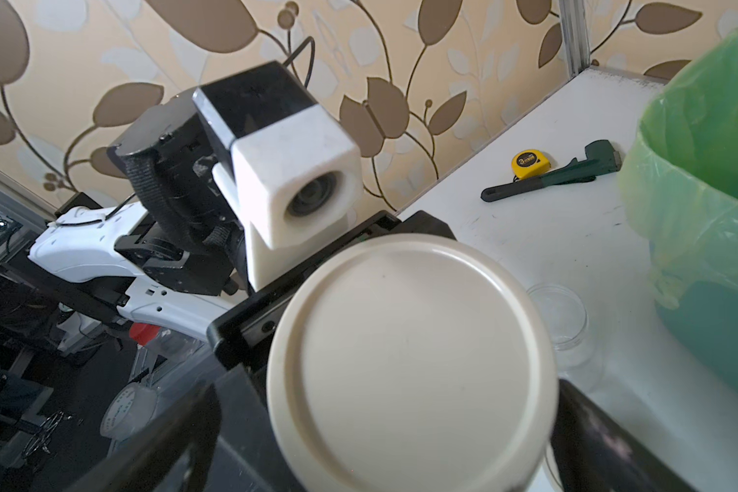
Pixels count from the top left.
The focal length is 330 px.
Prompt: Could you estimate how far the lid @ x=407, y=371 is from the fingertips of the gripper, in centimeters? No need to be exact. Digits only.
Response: 1

